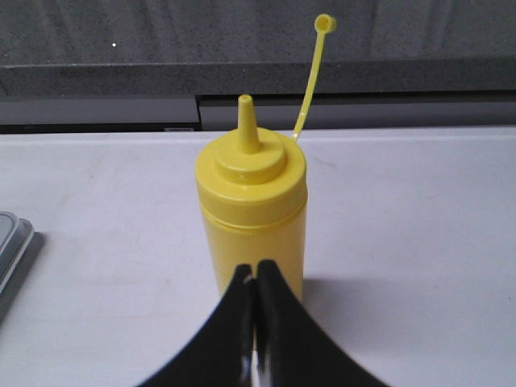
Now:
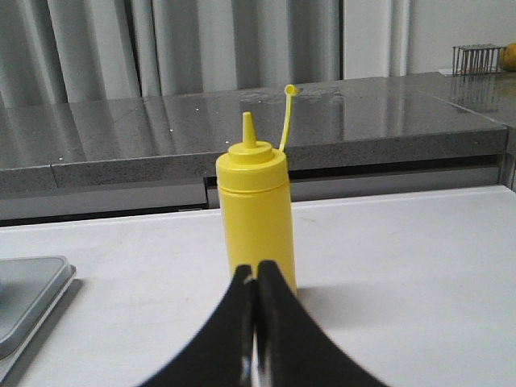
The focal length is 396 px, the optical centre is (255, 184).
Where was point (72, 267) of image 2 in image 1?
[27, 225]
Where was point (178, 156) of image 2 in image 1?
[159, 66]
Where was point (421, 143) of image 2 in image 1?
[491, 67]
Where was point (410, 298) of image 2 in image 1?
[445, 312]
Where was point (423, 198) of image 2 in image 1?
[474, 139]
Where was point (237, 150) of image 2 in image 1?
[229, 156]
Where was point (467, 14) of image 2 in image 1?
out of view
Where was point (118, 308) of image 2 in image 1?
[85, 286]
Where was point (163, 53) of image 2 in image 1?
out of view
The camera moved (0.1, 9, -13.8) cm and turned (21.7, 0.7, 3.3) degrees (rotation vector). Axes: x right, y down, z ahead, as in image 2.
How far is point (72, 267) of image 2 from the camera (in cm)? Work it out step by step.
Same point in image 1: (27, 225)
Lens distortion: small
Corrected for the turn = (27, 225) rotated by (-21.7, -0.7, -3.3) degrees = (-2, 408)
Parallax in y = 408 − 267 = 141 px
Pixels from centre = 408 − 184 = 224 px
Depth = (focal length × move down − pixels from centre × move ahead) ÷ parallax = (396 × 9 − 224 × (-13.8)) ÷ 141 = (3564 − (-3091.2)) ÷ 141 = 6655.2 ÷ 141 = 47.2 cm
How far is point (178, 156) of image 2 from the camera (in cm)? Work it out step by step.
Same point in image 1: (159, 66)
Lens distortion: small
Corrected for the turn = (159, 66) rotated by (-21.7, -0.7, -3.3) degrees = (155, 225)
Parallax in y = 225 − 156 = 69 px
Pixels from centre = 225 − 184 = 41 px
Depth = (focal length × move down − pixels from centre × move ahead) ÷ parallax = (396 × 9 − 41 × (-13.8)) ÷ 69 = (3564 − (-565.8)) ÷ 69 = 4129.8 ÷ 69 = 59.9 cm
